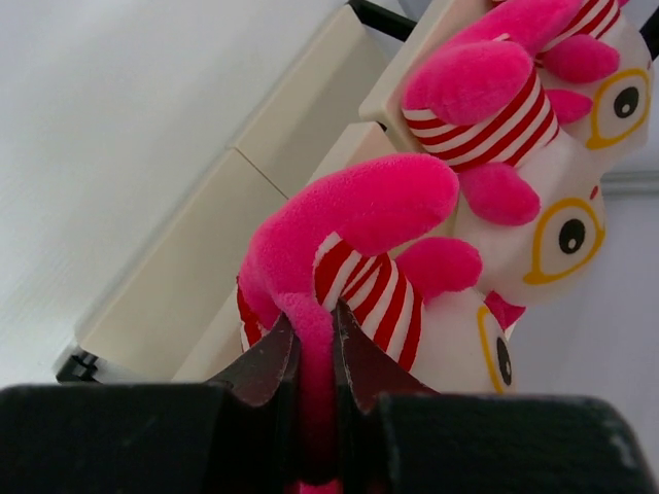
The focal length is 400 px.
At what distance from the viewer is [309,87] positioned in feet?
1.472

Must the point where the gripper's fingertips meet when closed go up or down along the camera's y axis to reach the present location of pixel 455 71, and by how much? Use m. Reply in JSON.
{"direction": "up", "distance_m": 0.106}

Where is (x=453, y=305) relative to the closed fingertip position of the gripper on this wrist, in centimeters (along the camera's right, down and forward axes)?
(6.2, 0.5, 3.9)

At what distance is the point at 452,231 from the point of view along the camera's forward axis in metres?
0.240

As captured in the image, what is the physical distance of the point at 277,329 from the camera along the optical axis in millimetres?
108

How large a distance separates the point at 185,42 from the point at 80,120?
0.414ft

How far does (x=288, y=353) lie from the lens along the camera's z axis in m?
0.092

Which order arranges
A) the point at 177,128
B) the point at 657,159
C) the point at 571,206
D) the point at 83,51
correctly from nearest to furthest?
the point at 571,206 < the point at 83,51 < the point at 177,128 < the point at 657,159

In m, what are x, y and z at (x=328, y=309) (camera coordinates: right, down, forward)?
(0.000, 0.019, 0.129)

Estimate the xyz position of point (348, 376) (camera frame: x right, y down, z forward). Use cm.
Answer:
(0.4, 2.5, 7.9)

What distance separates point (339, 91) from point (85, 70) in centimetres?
25.9

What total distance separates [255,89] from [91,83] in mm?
160

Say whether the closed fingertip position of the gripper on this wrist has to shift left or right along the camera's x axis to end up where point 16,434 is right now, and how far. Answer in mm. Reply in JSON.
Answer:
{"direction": "left", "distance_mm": 21}

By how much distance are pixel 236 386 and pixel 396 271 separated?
109mm

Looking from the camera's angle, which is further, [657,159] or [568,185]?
[657,159]

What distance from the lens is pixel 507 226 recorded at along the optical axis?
0.224m

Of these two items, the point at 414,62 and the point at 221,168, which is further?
the point at 221,168

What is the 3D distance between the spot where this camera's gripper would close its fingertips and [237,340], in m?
0.066

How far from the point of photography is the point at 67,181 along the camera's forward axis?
34.1 centimetres

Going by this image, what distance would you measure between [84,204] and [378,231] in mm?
317

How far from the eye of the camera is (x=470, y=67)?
7.37 inches

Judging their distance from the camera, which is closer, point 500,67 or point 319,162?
point 500,67

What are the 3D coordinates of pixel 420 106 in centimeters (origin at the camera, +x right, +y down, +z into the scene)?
(4.9, -7.7, 21.5)

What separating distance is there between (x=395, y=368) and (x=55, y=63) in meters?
0.387

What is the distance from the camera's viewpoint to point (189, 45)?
0.392 m

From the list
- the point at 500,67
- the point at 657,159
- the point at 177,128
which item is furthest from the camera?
the point at 657,159

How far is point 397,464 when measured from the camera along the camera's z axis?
0.032 metres
